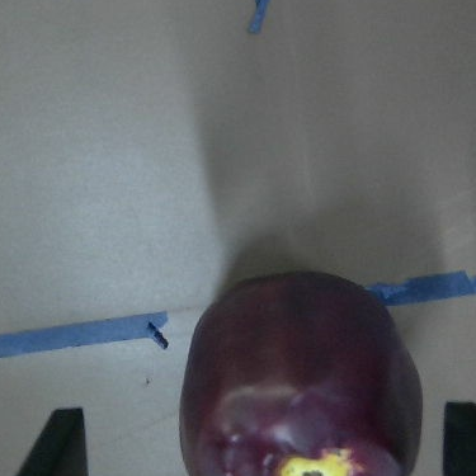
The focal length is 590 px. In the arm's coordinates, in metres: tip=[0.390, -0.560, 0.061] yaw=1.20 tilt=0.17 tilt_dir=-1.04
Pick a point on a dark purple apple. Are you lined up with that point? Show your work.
Dark purple apple: pixel (300, 396)
Spot straight below the gripper: (261, 422)
Error right in the image ≈ 0.010 m
Error up in the image ≈ 0.013 m
Image right, in the arm's axes = (cos(yaw), sin(yaw)) = (cos(1.20), sin(1.20)) = (0.362, 0.932)
Image up, in the arm's axes = (-sin(yaw), cos(yaw)) = (-0.932, 0.362)
Move = error right × image right + error up × image up = 0.010 × (0.362, 0.932) + 0.013 × (-0.932, 0.362) = (-0.008, 0.014) m
Goal = tip + move = (0.390, -0.560) + (-0.008, 0.014) = (0.382, -0.546) m
Distance to move = √((-0.008)² + 0.014²) = 0.016 m
Lined up (within 0.02 m)? 0.016 < 0.02, so yes
